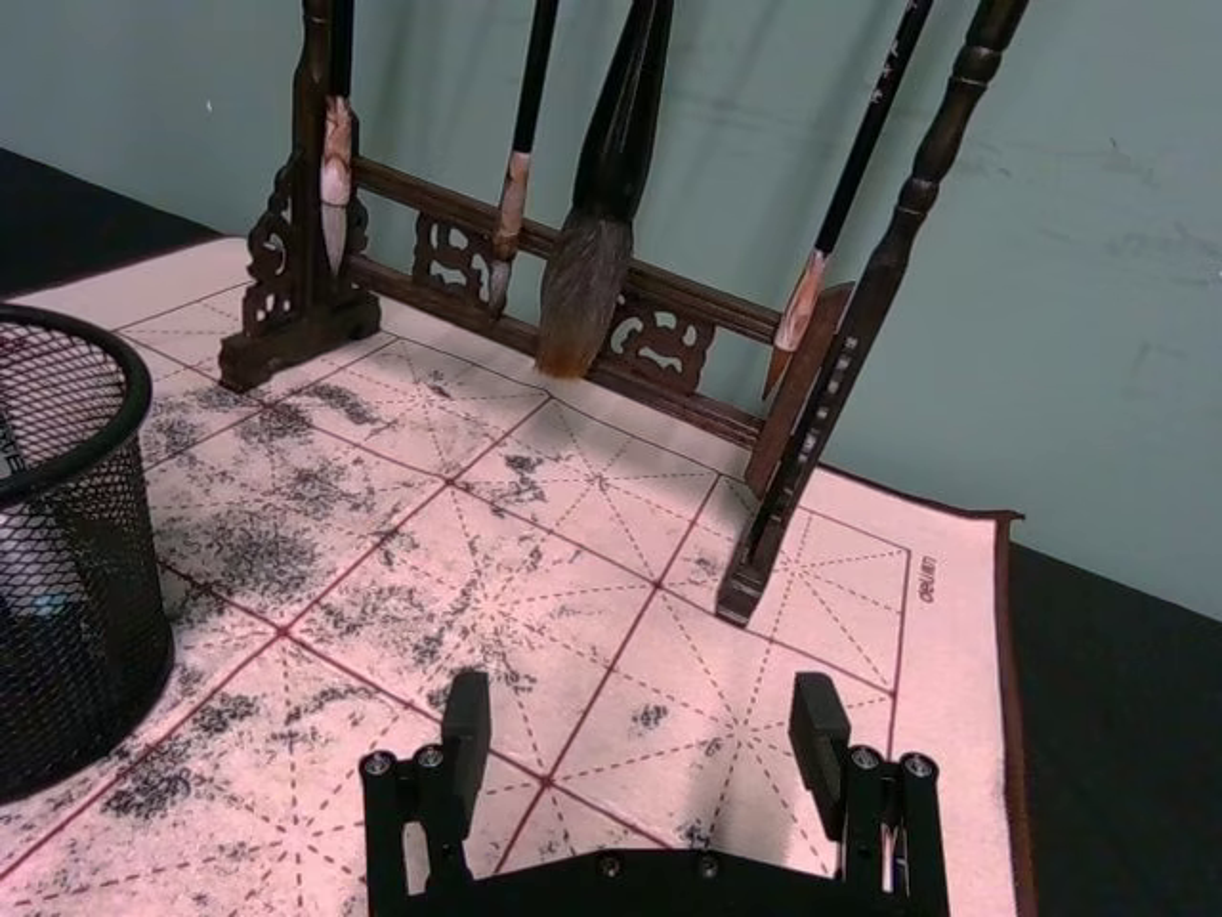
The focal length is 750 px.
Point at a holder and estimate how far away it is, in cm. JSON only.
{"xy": [67, 574], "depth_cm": 17.2}
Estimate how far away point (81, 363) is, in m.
0.200
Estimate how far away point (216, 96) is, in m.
0.461
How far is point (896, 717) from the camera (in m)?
0.276
